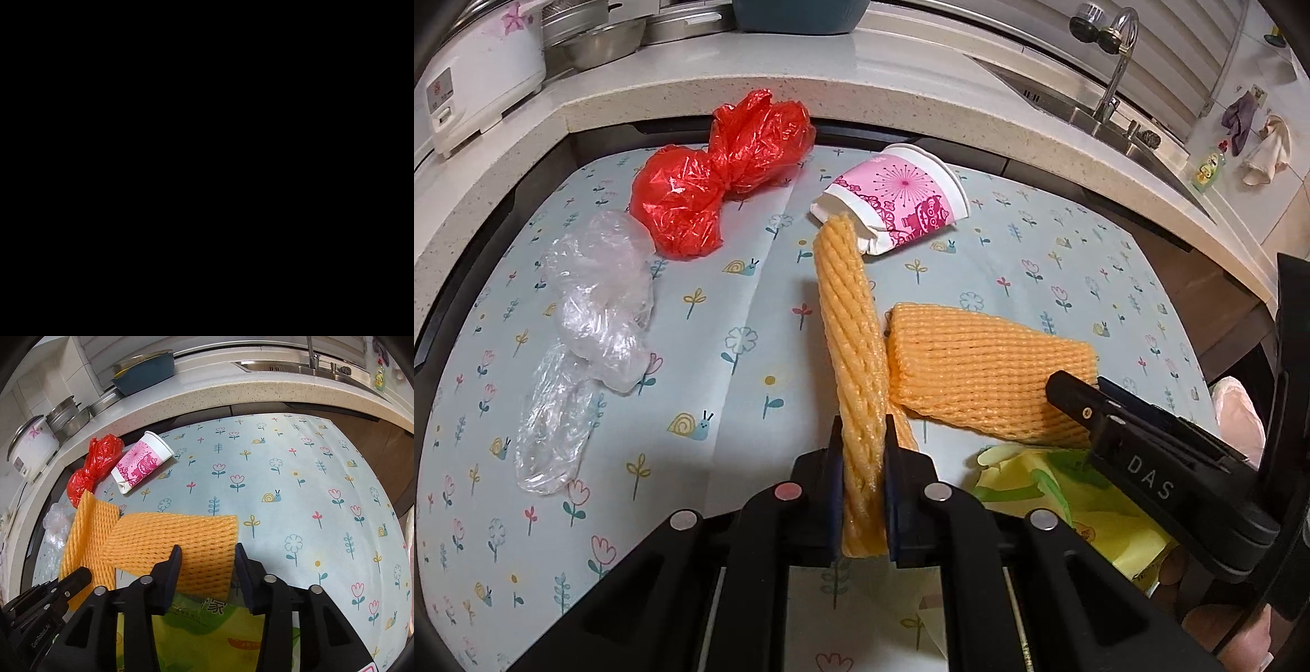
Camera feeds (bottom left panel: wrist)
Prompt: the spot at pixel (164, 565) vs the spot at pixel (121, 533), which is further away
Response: spot at pixel (121, 533)

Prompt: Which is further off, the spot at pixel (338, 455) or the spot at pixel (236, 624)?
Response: spot at pixel (338, 455)

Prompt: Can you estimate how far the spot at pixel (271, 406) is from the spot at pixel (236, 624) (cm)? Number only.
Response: 32.5

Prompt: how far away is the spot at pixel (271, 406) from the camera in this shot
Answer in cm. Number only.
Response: 23.7

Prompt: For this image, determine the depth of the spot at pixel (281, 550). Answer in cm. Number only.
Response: 11.7

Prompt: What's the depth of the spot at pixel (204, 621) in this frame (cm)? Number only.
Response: 10.0

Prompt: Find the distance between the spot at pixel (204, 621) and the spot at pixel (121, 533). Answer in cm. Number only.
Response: 12.0

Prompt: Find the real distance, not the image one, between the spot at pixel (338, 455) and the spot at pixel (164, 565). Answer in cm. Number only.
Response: 23.8

